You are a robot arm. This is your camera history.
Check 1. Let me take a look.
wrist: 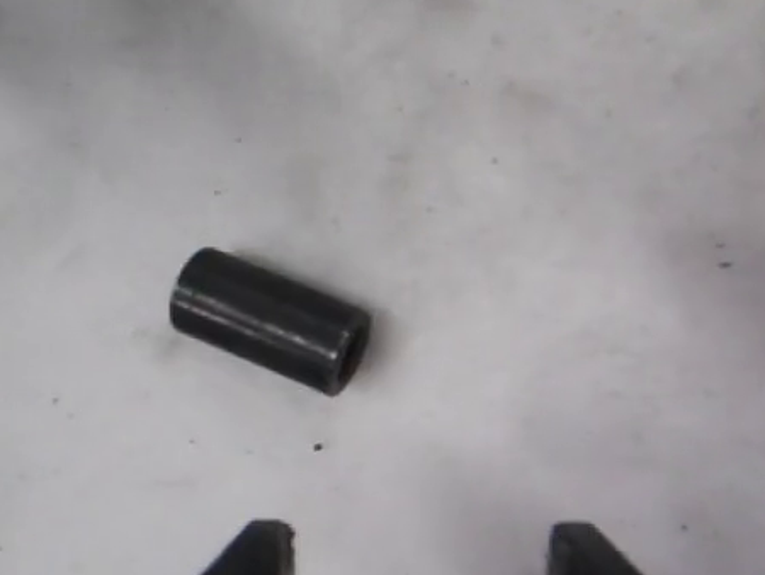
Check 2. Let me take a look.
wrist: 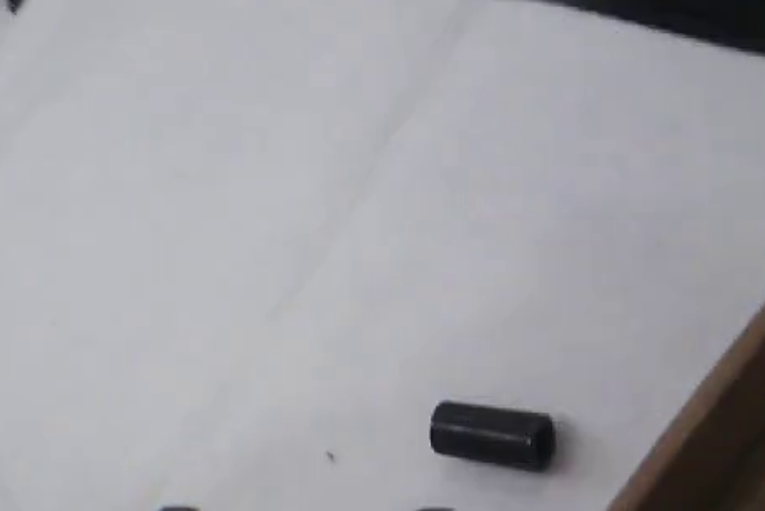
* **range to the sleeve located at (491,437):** 24.2 centimeters
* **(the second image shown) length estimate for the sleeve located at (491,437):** 3.8 centimeters
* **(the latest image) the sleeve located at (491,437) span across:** 1.7 centimeters
